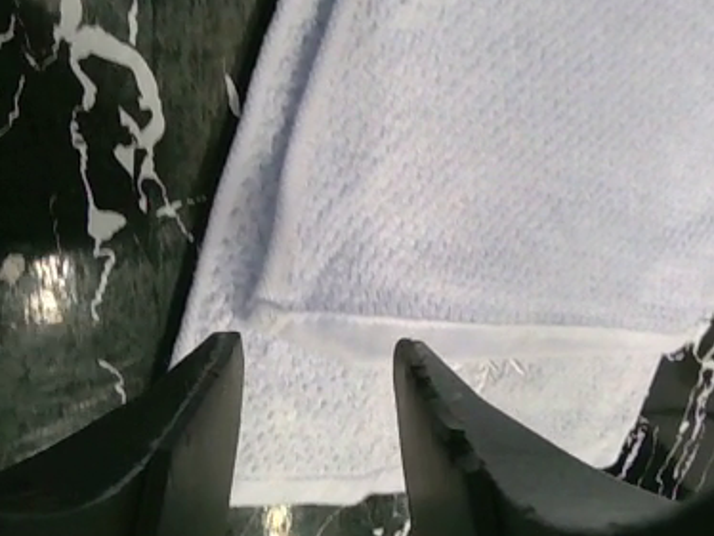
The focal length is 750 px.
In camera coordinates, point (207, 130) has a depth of 16.3 cm.
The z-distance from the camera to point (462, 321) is 22.9 cm.
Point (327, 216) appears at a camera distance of 18.2 cm.
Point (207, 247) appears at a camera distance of 17.1 cm.
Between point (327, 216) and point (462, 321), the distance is 6.8 cm.
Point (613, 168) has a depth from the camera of 23.9 cm.
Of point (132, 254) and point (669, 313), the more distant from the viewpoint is point (669, 313).
